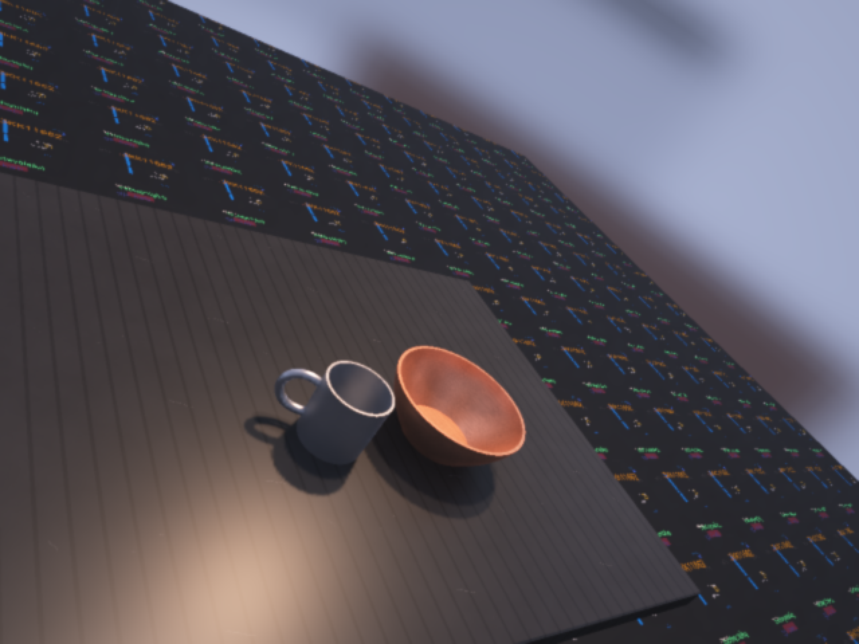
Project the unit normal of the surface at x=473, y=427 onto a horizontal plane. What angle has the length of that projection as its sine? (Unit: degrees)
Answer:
51°.
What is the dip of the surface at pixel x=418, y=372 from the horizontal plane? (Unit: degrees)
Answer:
59°.
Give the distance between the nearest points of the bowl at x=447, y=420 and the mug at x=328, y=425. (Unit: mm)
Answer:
28 millimetres.
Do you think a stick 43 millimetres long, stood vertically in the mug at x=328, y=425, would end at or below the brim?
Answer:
Yes.
